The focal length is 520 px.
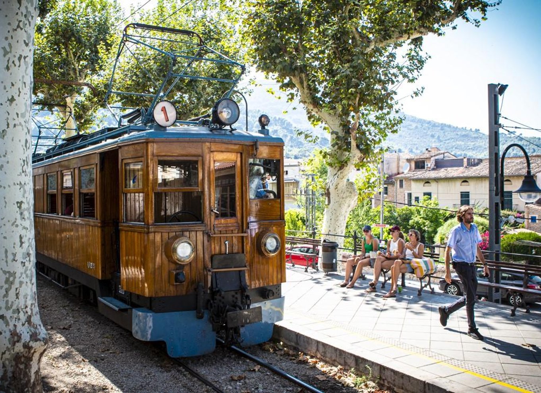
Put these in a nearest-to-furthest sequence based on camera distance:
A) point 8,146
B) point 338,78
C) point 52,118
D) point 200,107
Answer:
point 8,146 < point 338,78 < point 200,107 < point 52,118

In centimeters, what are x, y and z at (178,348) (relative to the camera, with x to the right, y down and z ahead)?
(-113, 187, 636)

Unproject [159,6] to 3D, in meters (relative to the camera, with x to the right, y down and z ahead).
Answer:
(-5.48, -9.43, 25.56)

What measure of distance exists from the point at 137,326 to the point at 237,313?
50.2 inches

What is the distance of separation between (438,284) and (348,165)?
192 inches

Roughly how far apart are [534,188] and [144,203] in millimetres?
6733

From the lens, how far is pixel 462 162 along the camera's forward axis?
69312 millimetres

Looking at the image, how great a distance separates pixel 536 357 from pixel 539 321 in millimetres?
1878

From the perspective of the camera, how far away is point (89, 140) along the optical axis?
8.65 meters

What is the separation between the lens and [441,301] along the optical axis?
9.13 metres

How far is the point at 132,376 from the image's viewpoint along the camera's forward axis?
6.15 m

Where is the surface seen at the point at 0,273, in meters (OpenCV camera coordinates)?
(-2.30, 0.66, 4.41)

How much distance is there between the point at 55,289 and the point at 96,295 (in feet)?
12.4

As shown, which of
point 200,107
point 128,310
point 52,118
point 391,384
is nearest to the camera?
point 391,384

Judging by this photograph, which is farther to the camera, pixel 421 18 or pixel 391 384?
pixel 421 18

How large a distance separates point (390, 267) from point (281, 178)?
3845 millimetres

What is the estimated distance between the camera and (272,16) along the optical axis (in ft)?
46.9

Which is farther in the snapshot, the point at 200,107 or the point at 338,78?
the point at 200,107

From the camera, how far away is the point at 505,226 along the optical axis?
1852 inches

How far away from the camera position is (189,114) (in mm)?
22281

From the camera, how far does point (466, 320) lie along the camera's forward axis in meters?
7.79

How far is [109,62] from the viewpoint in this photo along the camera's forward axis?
23766 mm

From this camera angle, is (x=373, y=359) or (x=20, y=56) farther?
(x=373, y=359)
